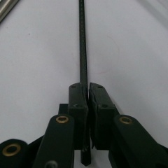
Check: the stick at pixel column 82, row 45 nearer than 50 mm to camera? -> no
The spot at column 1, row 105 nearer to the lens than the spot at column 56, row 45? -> yes
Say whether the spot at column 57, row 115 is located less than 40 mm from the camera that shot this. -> no
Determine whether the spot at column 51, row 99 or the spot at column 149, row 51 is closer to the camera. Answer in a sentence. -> Checking the spot at column 51, row 99 against the spot at column 149, row 51, the one with less depth is the spot at column 51, row 99.
